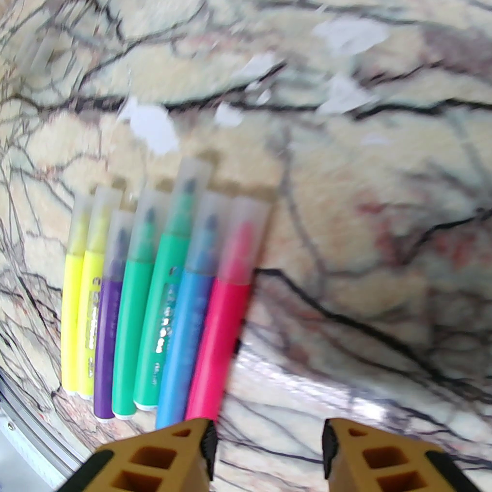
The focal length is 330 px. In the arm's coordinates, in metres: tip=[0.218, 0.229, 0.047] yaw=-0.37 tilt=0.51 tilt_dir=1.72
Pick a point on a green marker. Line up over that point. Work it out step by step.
Green marker: pixel (152, 208)
Spot straight below the gripper: (306, 353)
Gap right in the picture ≈ -0.074 m
Gap up in the picture ≈ 0.066 m
Picture right, in the arm's axes = (cos(yaw), sin(yaw)) = (cos(-0.37), sin(-0.37)) = (0.932, -0.362)
Picture up, in the arm's axes = (-sin(yaw), cos(yaw)) = (0.362, 0.932)
Move = gap right × picture right + gap up × picture up = -0.074 × (0.932, -0.362) + 0.066 × (0.362, 0.932) = (-0.045, 0.088) m
Target = tip + move = (0.218, 0.229) + (-0.045, 0.088) = (0.173, 0.317) m
Length of the move = √((-0.045)² + 0.088²) = 0.099 m
Lined up before moving (within 0.02 m)? 0.099 ≥ 0.02, so no
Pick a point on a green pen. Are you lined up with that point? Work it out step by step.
Green pen: pixel (193, 177)
Spot straight below the gripper: (306, 353)
Gap right in the picture ≈ -0.052 m
Gap up in the picture ≈ 0.079 m
Picture right, in the arm's axes = (cos(yaw), sin(yaw)) = (cos(-0.37), sin(-0.37)) = (0.932, -0.362)
Picture up, in the arm's axes = (-sin(yaw), cos(yaw)) = (0.362, 0.932)
Move = gap right × picture right + gap up × picture up = -0.052 × (0.932, -0.362) + 0.079 × (0.362, 0.932) = (-0.020, 0.092) m
Target = tip + move = (0.218, 0.229) + (-0.020, 0.092) = (0.198, 0.321) m
Length of the move = √((-0.020)² + 0.092²) = 0.094 m
Lined up (within 0.02 m)? 0.094 ≥ 0.02, so no
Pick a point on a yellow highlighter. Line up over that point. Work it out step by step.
Yellow highlighter: pixel (106, 201)
Spot straight below the gripper: (306, 353)
Gap right in the picture ≈ -0.106 m
Gap up in the picture ≈ 0.071 m
Picture right, in the arm's axes = (cos(yaw), sin(yaw)) = (cos(-0.37), sin(-0.37)) = (0.932, -0.362)
Picture up, in the arm's axes = (-sin(yaw), cos(yaw)) = (0.362, 0.932)
Move = gap right × picture right + gap up × picture up = -0.106 × (0.932, -0.362) + 0.071 × (0.362, 0.932) = (-0.073, 0.105) m
Target = tip + move = (0.218, 0.229) + (-0.073, 0.105) = (0.145, 0.334) m
Length of the move = √((-0.073)² + 0.105²) = 0.128 m
Lined up before moving (within 0.02 m)? 0.128 ≥ 0.02, so no
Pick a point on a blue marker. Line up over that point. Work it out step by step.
Blue marker: pixel (210, 224)
Spot straight below the gripper: (306, 353)
Gap right in the picture ≈ -0.040 m
Gap up in the picture ≈ 0.057 m
Picture right, in the arm's axes = (cos(yaw), sin(yaw)) = (cos(-0.37), sin(-0.37)) = (0.932, -0.362)
Picture up, in the arm's axes = (-sin(yaw), cos(yaw)) = (0.362, 0.932)
Move = gap right × picture right + gap up × picture up = -0.040 × (0.932, -0.362) + 0.057 × (0.362, 0.932) = (-0.017, 0.068) m
Target = tip + move = (0.218, 0.229) + (-0.017, 0.068) = (0.201, 0.297) m
Length of the move = √((-0.017)² + 0.068²) = 0.070 m
Lined up before moving (within 0.02 m)? 0.070 ≥ 0.02, so no
